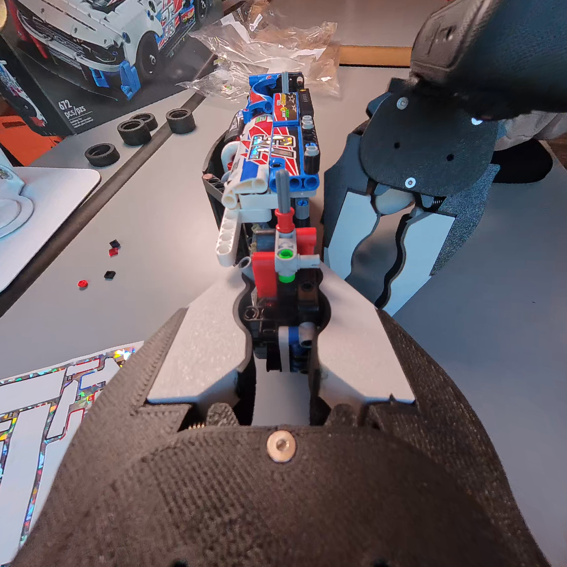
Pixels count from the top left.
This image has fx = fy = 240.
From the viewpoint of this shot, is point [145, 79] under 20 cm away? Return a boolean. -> false
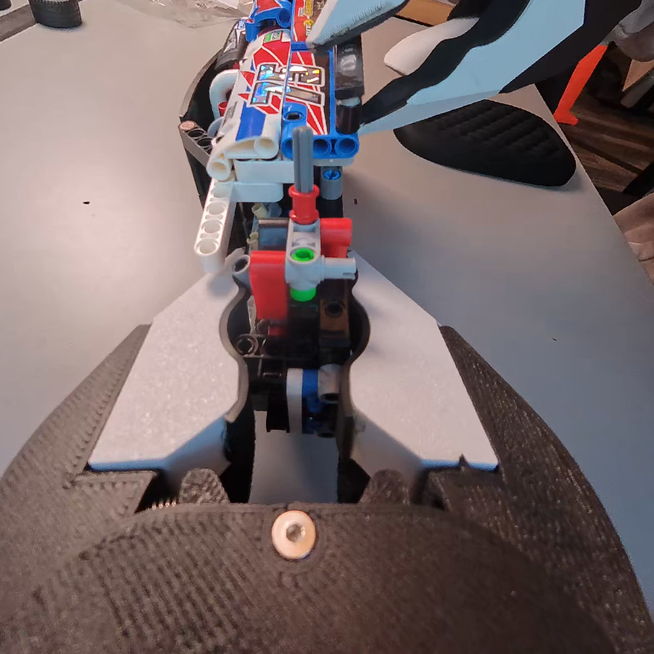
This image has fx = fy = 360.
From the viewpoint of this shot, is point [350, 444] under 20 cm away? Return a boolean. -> true
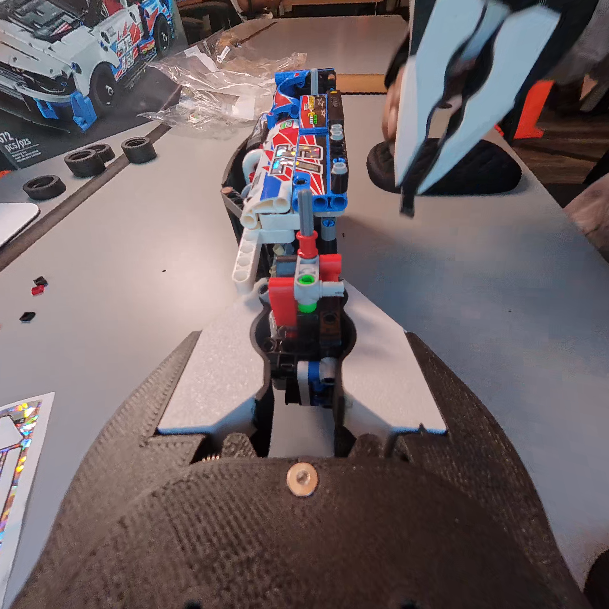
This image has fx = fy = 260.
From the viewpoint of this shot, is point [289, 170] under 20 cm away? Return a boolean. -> true
